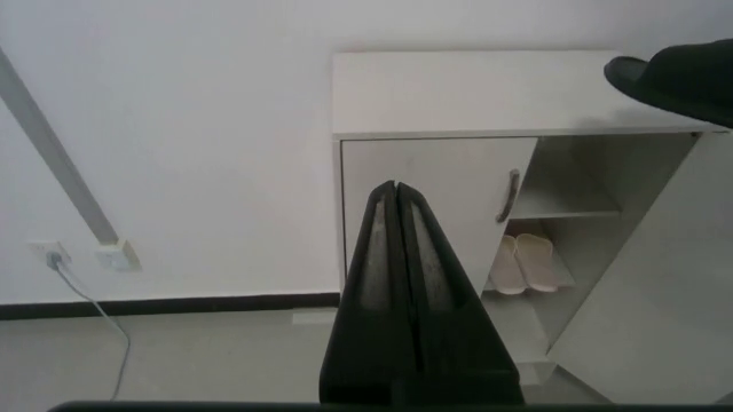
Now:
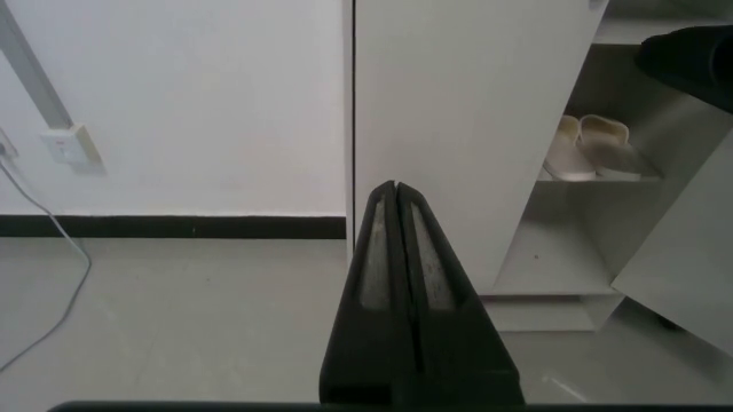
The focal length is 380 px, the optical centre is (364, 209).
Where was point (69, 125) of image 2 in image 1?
[116, 241]
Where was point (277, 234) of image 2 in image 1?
[284, 306]
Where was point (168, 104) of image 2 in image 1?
[197, 225]
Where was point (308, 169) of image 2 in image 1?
[309, 262]
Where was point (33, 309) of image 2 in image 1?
[89, 385]
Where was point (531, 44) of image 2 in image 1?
[464, 245]
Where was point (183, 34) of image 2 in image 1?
[211, 182]
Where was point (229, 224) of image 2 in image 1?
[244, 301]
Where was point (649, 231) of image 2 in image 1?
[568, 321]
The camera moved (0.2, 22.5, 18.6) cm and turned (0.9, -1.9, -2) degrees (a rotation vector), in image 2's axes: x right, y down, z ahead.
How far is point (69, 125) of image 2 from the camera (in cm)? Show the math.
Match in image 1: (116, 241)
Lens distortion: small
Corrected for the turn = (116, 241) rotated by (-0.9, 1.9, 2) degrees = (132, 238)
Disparity in y = 238 - 125 = 113 px
Pixels from centre = 238 - 209 = 29 px
Depth = (focal length * move down - pixels from centre * move ahead) / disparity = (380 * 22.5 - 29 * 18.6) / 113 = (8550 - 539.4) / 113 = 8010.6 / 113 = 70.9 cm
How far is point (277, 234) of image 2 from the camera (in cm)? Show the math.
Match in image 1: (284, 306)
Lens distortion: small
Corrected for the turn = (284, 306) rotated by (-0.9, 1.9, 2) degrees = (293, 309)
Disparity in y = 309 - 234 = 75 px
Pixels from centre = 309 - 209 = 100 px
Depth = (focal length * move down - pixels from centre * move ahead) / disparity = (380 * 22.5 - 100 * 18.6) / 75 = (8550 - 1860) / 75 = 6690 / 75 = 89.2 cm
